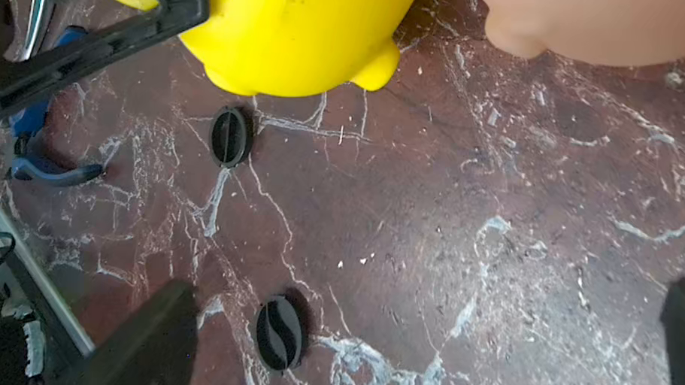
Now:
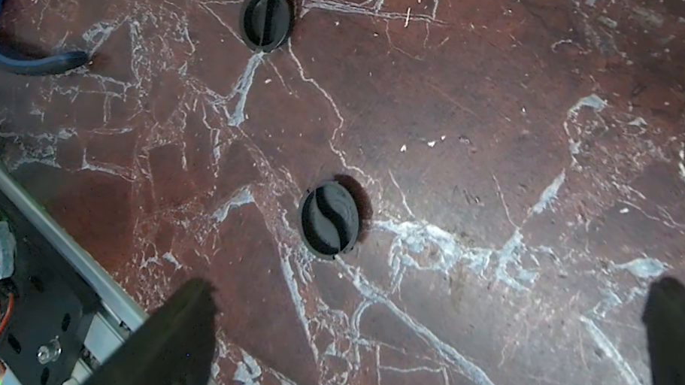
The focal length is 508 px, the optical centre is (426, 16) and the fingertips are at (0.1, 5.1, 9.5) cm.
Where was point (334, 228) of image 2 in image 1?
[282, 343]
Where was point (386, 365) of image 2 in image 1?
out of view
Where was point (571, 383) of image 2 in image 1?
out of view
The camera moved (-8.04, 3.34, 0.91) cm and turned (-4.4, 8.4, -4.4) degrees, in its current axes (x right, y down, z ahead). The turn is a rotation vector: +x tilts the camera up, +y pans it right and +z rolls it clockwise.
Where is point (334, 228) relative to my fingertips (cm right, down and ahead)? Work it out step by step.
Same point in image 1: (282, 343)
Lens distortion: small
Corrected for the turn = (282, 343) rotated by (4.4, -8.4, 4.4) degrees = (182, 292)
Parallax in x = 182 - 334 = -152 px
Pixels from centre = 182 - 426 = -244 px
Depth = (focal length * move right - pixels from centre * move ahead) / parallax = (508 * (-8.04) - (-244) * 0.91) / (-152) = (-4084.32 - (-222.04)) / (-152) = -3862.28 / (-152) = 25.4 cm
Right of the camera ≈ -4.6 cm
Down from the camera ≈ 9.9 cm
From the fingertips = (right, down, depth) - fingertips = (-4.6, 9.9, 25.4) - (0.1, 5.1, 9.5) = (-4.7, 4.8, 15.9) cm
Between the fingers? no
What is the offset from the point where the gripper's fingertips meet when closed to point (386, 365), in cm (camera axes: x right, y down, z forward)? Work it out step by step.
Same point in image 1: out of view, so can't triangulate
Depth ≈ 24.4 cm
Right of the camera ≈ -1.9 cm
Down from the camera ≈ 15.7 cm
From the fingertips = (right, down, depth) - fingertips = (-1.9, 15.7, 24.4) - (0.1, 5.1, 9.5) = (-2.0, 10.6, 14.9) cm
Between the fingers? no
